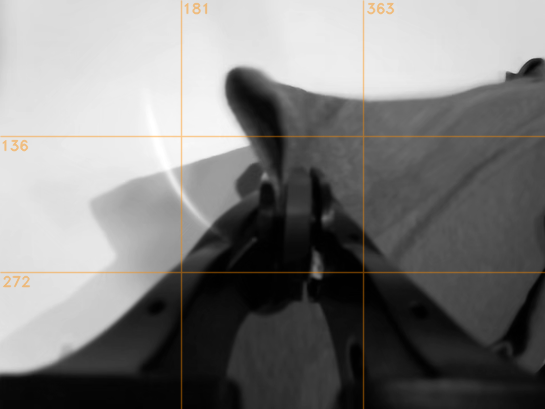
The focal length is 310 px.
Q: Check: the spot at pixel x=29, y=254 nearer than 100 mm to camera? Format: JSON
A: {"value": false}
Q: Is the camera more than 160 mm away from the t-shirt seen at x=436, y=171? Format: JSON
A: {"value": true}
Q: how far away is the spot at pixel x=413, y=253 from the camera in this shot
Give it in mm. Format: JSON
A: {"value_mm": 217}
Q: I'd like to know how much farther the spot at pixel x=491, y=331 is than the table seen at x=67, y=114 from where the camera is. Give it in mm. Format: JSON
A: {"value_mm": 100}
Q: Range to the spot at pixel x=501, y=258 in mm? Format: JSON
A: {"value_mm": 271}
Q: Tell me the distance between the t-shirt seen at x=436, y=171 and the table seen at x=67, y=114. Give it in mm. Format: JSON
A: {"value_mm": 253}
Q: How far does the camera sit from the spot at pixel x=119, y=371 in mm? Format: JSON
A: {"value_mm": 50}
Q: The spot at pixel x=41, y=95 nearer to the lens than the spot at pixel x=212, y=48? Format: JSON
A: {"value": true}
